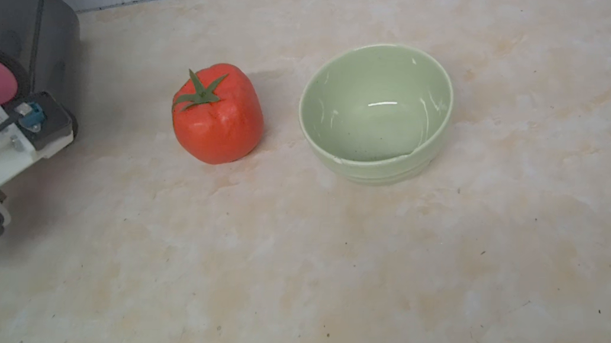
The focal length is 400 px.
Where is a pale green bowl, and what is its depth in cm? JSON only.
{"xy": [375, 109], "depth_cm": 34.2}
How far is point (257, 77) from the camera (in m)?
0.418
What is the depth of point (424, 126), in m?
0.321
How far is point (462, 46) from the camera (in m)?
0.395
